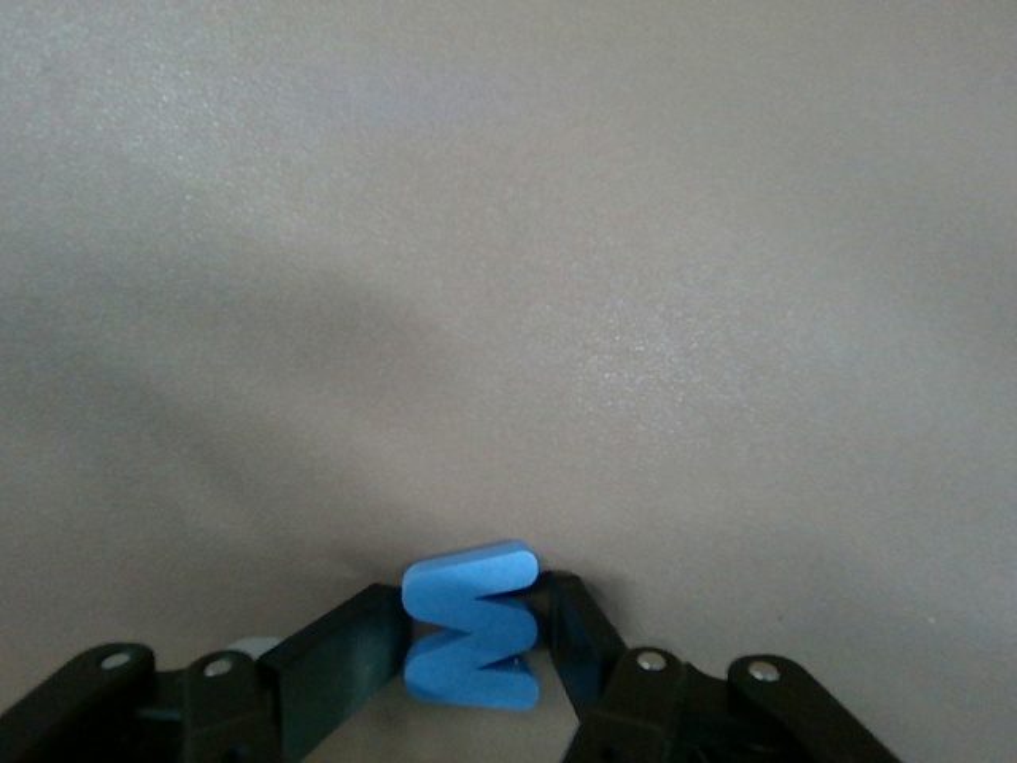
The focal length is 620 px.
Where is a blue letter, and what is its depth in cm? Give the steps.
Position in the image: (467, 663)
Opposite edges: (470, 550), (470, 704)
Size in pixels = 704 - 550 = 154 px
Physical size ≈ 3.5 cm
Distance = focal length · physical size / size in pixels = 620 · 3.5 / 154 = 14.1 cm
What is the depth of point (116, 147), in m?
0.13
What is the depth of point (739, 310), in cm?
15.1
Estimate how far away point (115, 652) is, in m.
0.10
